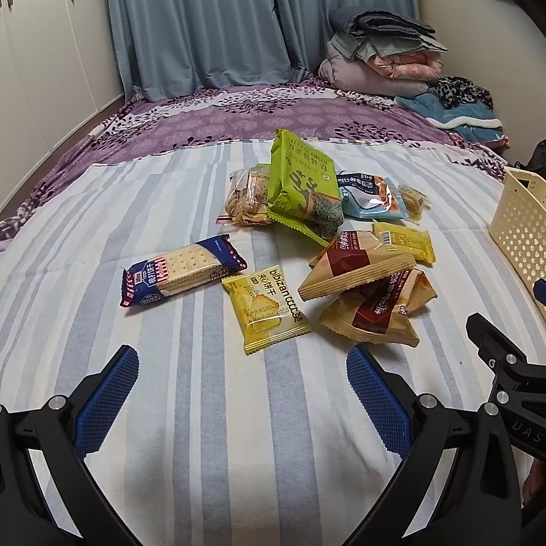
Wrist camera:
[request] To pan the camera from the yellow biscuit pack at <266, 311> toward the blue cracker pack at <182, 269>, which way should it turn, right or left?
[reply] Left
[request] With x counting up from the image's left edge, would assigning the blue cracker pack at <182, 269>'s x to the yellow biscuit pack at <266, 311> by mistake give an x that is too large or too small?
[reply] Too small
